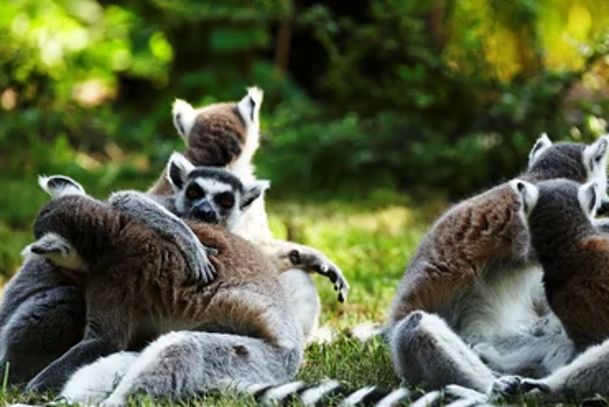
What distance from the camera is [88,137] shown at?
22178 millimetres

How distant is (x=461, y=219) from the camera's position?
11151 millimetres

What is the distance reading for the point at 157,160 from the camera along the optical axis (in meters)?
19.4

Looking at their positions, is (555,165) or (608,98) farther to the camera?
(608,98)

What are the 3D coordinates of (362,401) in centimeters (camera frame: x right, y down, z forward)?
(21, 72, 936)

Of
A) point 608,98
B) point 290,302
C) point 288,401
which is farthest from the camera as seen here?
point 608,98

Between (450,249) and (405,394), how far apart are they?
70.7 inches

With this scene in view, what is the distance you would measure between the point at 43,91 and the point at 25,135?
710mm

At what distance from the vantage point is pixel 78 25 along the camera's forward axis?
2523 centimetres

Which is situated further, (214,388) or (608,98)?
(608,98)

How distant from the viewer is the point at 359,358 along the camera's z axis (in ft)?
37.4

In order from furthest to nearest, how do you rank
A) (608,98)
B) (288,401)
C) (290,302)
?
(608,98) > (290,302) > (288,401)

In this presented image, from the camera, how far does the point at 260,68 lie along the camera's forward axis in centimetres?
2190

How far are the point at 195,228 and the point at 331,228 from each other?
586 cm

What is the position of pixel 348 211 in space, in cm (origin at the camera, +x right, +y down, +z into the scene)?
(31, 6, 1831)

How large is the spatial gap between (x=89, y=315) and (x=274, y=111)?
37.6 feet

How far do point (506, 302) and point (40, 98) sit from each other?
11.4 metres

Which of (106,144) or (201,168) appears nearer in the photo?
(201,168)

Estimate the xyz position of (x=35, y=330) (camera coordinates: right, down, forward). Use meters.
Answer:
(-1.11, 0.52, 10.64)

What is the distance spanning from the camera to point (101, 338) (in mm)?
10328

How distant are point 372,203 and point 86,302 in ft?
27.9

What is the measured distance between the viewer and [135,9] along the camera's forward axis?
25168 millimetres

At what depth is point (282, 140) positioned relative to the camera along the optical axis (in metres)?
18.9
